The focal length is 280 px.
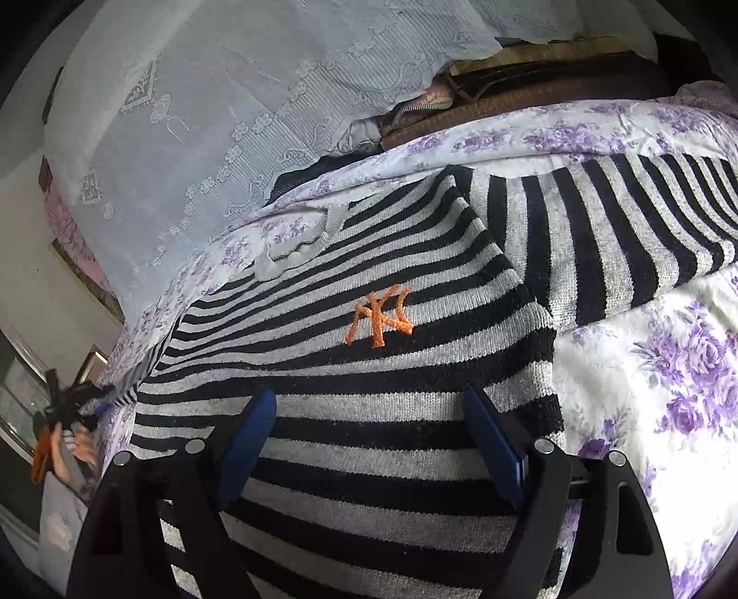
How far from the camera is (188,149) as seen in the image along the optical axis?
528 mm

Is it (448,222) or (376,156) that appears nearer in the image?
(448,222)

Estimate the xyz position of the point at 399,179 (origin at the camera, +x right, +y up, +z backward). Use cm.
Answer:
(3.1, 14.9, -29.1)

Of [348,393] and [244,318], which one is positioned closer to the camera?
[348,393]

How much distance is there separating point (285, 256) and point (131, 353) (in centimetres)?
62.7

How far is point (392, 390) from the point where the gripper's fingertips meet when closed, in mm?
9

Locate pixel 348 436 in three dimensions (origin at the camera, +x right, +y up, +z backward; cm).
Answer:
(-1.1, -5.9, -12.7)

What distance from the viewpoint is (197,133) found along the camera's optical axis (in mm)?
499

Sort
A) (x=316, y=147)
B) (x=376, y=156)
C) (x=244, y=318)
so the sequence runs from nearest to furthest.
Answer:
1. (x=244, y=318)
2. (x=376, y=156)
3. (x=316, y=147)

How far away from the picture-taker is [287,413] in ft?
0.500

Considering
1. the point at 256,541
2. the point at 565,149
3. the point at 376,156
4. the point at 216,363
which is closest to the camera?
the point at 256,541

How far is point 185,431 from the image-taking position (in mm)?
194

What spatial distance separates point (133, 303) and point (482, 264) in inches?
46.46

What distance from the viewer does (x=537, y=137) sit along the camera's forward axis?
0.630 feet

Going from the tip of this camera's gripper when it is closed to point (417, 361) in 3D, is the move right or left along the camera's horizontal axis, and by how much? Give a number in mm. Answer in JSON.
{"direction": "right", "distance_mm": 22}

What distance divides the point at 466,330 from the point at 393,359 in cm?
4.0

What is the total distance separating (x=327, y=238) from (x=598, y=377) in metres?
0.276

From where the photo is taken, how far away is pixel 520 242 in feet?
0.498

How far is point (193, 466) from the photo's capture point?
60 mm

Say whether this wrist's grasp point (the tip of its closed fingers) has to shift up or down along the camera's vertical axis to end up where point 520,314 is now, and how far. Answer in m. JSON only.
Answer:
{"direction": "up", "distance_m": 0.036}

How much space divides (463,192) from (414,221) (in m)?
0.054

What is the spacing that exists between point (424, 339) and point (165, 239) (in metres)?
0.929

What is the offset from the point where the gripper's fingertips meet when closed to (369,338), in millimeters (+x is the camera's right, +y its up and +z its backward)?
(-2, 22, -37)

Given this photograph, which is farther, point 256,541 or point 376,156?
point 376,156

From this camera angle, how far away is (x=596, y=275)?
0.113 meters

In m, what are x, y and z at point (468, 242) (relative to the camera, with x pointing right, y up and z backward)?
(0.063, 0.046, -0.173)

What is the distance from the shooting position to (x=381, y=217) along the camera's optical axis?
26.5cm
